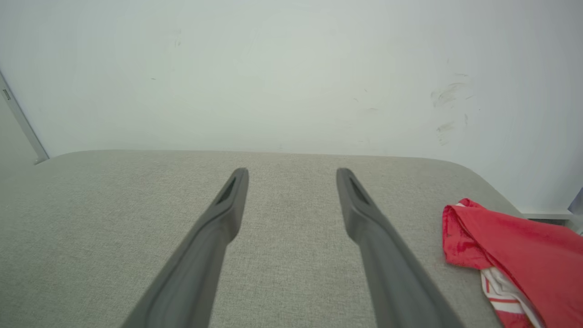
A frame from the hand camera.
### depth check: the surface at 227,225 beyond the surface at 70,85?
No.

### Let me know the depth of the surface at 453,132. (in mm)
About 634 mm.

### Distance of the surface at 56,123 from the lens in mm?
About 797 mm.

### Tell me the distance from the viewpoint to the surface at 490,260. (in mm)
About 248 mm.

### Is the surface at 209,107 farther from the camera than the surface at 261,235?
Yes.

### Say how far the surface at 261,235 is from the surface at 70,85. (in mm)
About 883 mm.

